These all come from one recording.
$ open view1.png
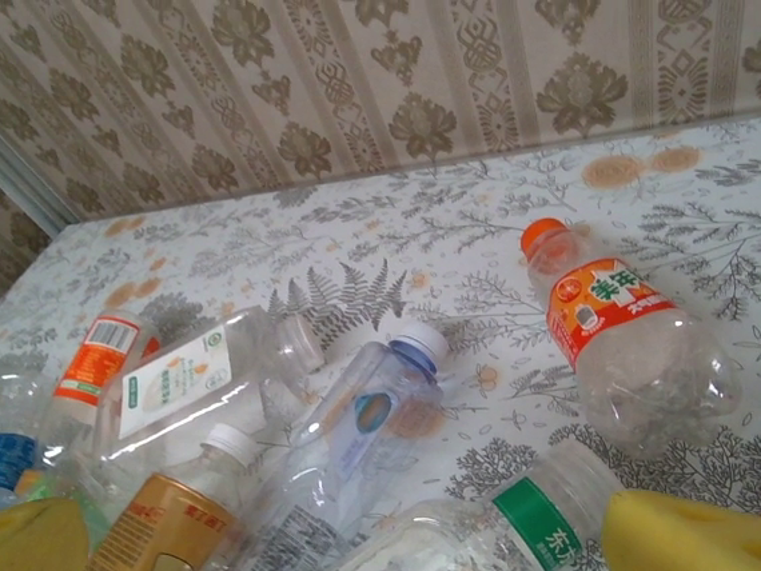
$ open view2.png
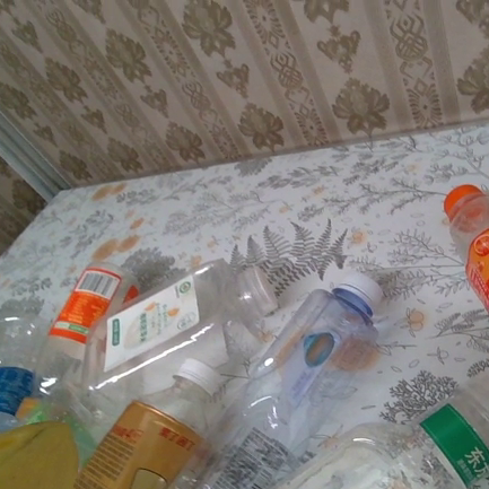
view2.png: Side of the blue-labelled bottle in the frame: left.
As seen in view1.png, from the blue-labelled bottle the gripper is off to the right.
